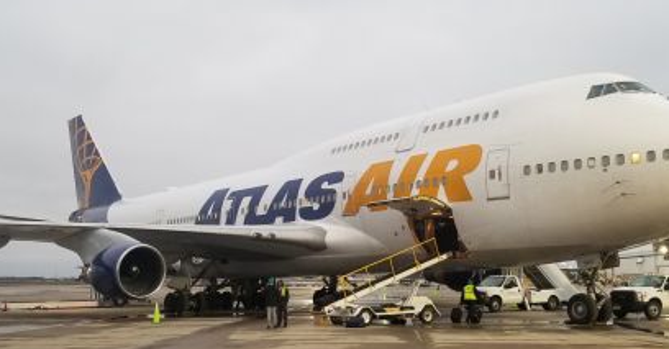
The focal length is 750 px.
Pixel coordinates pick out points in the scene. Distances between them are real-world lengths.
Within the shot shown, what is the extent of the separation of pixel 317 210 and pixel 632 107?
882 centimetres

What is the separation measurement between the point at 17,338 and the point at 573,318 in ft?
38.1

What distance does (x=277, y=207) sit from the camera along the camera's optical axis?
73.2 ft

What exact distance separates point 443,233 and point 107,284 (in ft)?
27.2

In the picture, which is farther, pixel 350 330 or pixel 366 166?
pixel 366 166

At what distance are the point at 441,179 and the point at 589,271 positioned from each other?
3748 mm

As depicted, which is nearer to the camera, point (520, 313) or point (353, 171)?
point (353, 171)

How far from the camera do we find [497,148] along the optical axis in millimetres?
16532

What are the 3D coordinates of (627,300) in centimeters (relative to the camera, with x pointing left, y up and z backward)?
(-779, -337, -2036)

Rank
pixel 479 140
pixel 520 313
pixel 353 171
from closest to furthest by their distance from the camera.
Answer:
pixel 479 140, pixel 353 171, pixel 520 313

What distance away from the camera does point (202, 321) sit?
62.7 feet

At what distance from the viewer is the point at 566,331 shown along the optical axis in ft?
48.9

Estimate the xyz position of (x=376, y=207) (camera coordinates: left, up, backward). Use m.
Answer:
(-1.04, -0.82, -18.81)

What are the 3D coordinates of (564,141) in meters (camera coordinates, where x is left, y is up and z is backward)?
(-4.66, 0.66, -15.45)

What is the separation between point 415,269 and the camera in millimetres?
17757

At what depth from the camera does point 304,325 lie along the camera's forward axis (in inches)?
692

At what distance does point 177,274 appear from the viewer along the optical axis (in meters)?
24.9

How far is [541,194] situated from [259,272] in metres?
10.4

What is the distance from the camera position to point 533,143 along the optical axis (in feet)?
52.2

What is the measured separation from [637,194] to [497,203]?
2895 millimetres

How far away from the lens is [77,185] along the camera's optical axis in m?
36.4

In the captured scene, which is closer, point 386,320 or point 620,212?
point 620,212

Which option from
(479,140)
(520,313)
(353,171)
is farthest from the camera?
(520,313)
